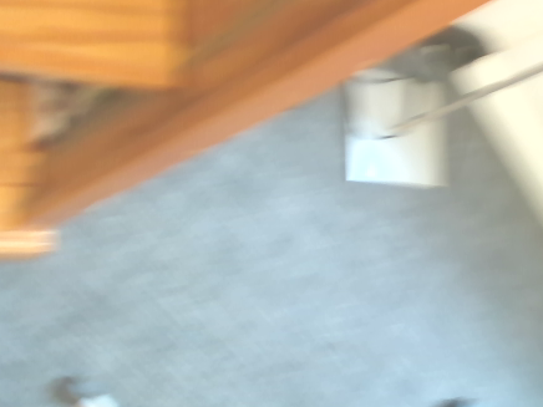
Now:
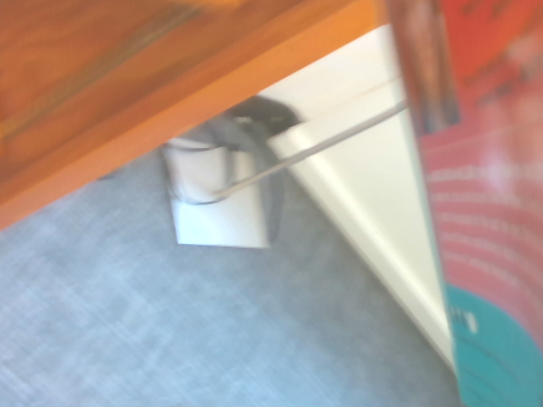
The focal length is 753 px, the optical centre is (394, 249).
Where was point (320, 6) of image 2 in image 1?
out of view
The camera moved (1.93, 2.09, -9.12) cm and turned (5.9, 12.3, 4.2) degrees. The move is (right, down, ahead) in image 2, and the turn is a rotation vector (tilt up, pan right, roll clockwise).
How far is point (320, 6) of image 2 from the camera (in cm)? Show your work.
Same point in image 1: out of view, so can't triangulate
Depth ~ 45.6 cm
